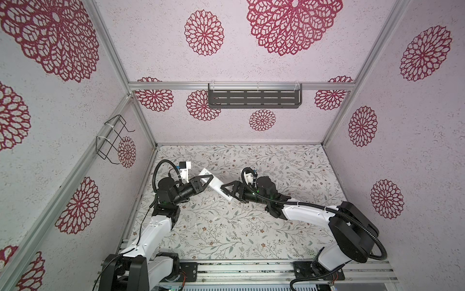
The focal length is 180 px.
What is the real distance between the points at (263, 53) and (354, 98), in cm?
56.7
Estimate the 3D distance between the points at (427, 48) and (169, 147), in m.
1.29
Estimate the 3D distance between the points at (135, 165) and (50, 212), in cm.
52.6
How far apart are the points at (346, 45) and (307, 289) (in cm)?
106.5
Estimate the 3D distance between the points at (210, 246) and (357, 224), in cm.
59.2
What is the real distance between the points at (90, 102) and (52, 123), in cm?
19.1
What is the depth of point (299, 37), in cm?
79.6
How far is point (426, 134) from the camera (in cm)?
63.2
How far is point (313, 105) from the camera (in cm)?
106.3
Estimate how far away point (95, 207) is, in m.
0.74
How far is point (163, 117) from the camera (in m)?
1.11
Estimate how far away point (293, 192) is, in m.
1.00
